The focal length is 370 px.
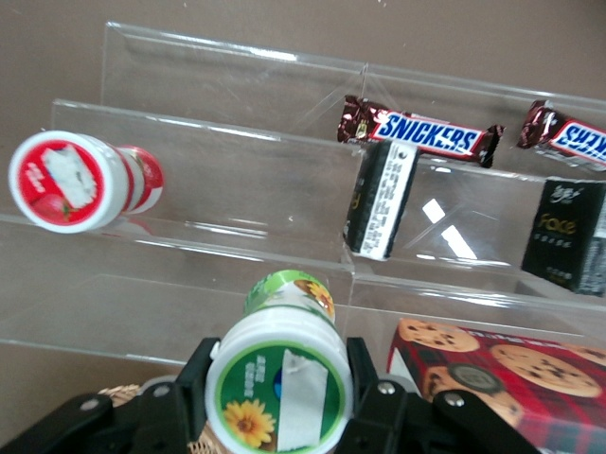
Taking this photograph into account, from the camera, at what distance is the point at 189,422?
0.364 ft

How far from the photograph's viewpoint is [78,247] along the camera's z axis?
0.785 ft

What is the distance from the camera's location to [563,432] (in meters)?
0.149

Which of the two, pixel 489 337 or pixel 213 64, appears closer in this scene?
pixel 489 337

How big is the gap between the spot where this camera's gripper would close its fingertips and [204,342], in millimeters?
35

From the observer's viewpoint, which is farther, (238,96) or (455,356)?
(238,96)

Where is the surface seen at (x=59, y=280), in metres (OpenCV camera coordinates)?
(-0.162, 0.035, 0.235)

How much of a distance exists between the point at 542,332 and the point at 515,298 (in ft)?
0.117

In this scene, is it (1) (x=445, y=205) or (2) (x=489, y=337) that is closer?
(2) (x=489, y=337)

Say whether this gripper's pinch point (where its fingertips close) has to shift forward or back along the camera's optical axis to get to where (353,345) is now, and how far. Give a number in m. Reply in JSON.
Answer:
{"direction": "back", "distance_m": 0.020}

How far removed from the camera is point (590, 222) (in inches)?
9.05

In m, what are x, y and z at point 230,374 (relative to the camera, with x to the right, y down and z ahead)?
(-0.027, 0.051, 0.126)

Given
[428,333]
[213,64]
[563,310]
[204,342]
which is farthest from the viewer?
[213,64]

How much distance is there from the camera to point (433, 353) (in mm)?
186

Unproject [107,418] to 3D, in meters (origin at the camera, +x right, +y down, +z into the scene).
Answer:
(-0.055, 0.053, 0.100)

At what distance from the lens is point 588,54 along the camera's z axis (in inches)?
13.92

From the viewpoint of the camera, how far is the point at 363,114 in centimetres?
31.7

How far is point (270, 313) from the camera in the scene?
13.9 cm

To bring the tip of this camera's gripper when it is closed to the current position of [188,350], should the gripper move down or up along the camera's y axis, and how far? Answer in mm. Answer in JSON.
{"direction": "down", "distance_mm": 25}

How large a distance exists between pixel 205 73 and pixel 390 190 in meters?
0.229

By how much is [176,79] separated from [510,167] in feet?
1.113

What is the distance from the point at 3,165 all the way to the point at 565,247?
493 mm

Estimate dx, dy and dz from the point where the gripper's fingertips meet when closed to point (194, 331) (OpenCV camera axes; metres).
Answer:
(-0.063, 0.014, 0.080)

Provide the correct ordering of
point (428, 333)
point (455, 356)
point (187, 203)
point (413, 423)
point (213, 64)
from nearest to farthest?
point (413, 423) < point (455, 356) < point (428, 333) < point (187, 203) < point (213, 64)

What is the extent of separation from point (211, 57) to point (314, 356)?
1.038 ft

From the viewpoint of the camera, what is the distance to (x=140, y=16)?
0.340 m

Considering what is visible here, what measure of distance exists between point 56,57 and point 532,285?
1.519ft
